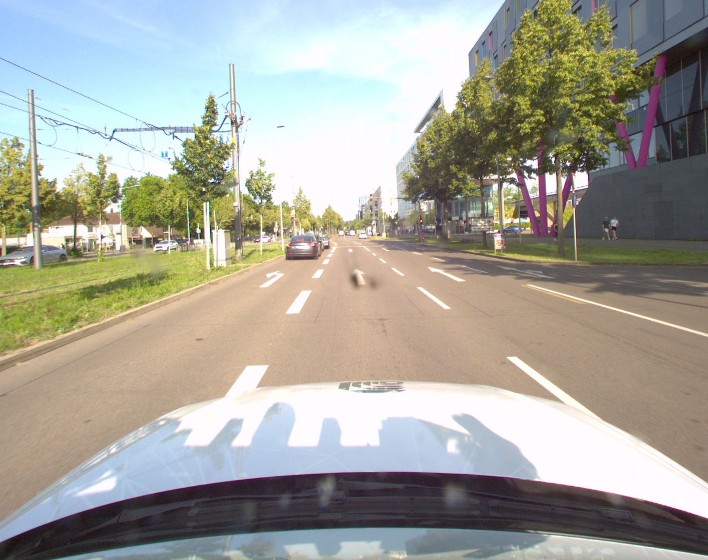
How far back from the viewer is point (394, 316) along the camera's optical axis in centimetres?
735

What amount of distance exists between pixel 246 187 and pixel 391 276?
48.5 ft

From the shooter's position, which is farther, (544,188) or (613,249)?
(544,188)

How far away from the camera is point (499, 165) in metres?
26.0

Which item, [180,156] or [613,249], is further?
[613,249]

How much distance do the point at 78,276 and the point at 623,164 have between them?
37.9 metres

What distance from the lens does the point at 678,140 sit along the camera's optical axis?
2489 cm

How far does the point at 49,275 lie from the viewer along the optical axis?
792 inches

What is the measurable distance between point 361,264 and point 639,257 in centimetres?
1243

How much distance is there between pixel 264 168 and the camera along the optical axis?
2491 cm

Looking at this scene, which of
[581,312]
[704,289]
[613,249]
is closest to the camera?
[581,312]

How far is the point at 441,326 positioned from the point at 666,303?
15.9 ft

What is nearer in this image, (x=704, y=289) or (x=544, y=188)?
(x=704, y=289)

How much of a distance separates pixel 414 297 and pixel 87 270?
2121cm

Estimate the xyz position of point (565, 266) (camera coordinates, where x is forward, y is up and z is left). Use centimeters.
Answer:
(1546, 56, -835)

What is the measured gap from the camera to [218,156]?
14.6 m

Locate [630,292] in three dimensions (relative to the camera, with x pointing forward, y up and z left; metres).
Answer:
(9.20, -0.27, -6.49)

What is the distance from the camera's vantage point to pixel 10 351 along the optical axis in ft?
17.9

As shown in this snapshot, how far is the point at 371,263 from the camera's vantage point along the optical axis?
69.8 ft

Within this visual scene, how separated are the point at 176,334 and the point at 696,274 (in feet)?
44.7

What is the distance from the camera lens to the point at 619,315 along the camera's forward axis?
6819mm

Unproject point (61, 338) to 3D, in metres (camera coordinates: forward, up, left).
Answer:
(5.93, -0.79, 4.15)

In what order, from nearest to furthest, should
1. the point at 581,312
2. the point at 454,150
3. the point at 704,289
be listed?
the point at 581,312
the point at 704,289
the point at 454,150
